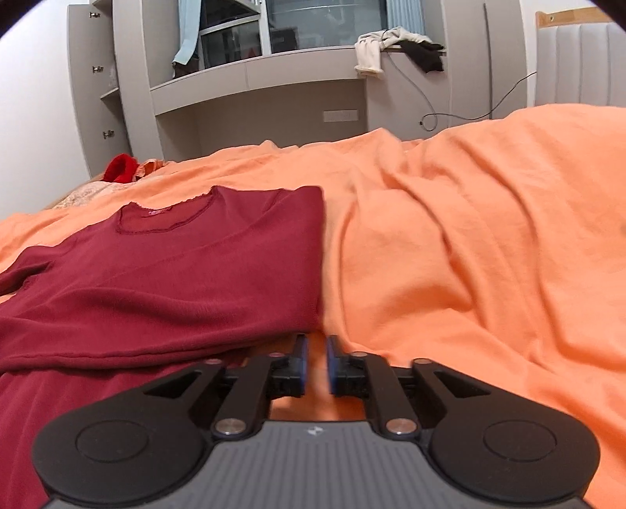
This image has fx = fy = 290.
If you measured from the camera, would the rumpled orange sheet at (x=469, y=235) or point (x=151, y=183) be closer?
(A) the rumpled orange sheet at (x=469, y=235) (B) point (x=151, y=183)
=> A
What depth would a depth sensor at the camera report for point (x=483, y=186)?
(A) 15.4 centimeters (B) 24.8 centimeters (C) 64.1 centimeters (D) 39.9 centimeters
=> B
Which is the far one, point (x=470, y=354) or point (x=357, y=184)?
(A) point (x=357, y=184) (B) point (x=470, y=354)
=> A
What is the distance between the camera and point (x=349, y=141)?
(A) 22.7 centimeters (B) 49.1 centimeters
=> B
What distance is there between point (x=483, y=186) and the rumpled orange sheet at (x=469, y=235)?
(A) 2.3 centimeters (B) 7.5 centimeters (C) 13.4 centimeters (D) 4.2 centimeters
=> B
